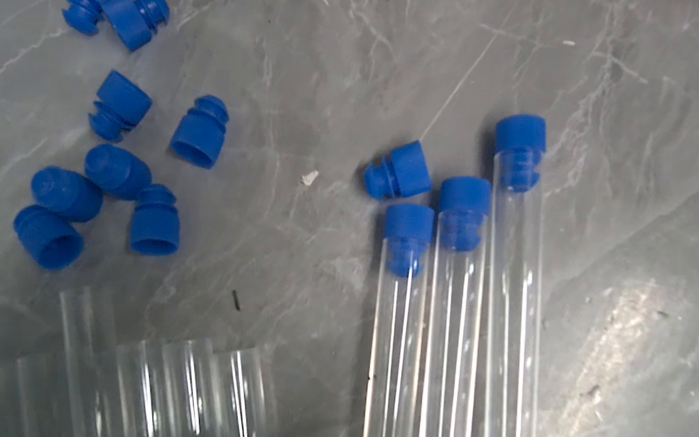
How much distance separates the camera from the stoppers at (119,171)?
15.0 cm

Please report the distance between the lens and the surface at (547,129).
15.5 cm

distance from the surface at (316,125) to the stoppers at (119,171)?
6.8 cm

